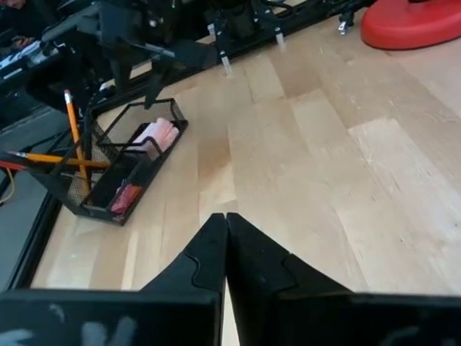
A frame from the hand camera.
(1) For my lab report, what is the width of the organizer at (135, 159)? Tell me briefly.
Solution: Somewhere near 123 mm.
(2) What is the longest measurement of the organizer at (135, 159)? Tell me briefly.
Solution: Roughly 222 mm at its longest.
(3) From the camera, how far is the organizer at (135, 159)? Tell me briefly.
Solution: Maybe 448 mm.
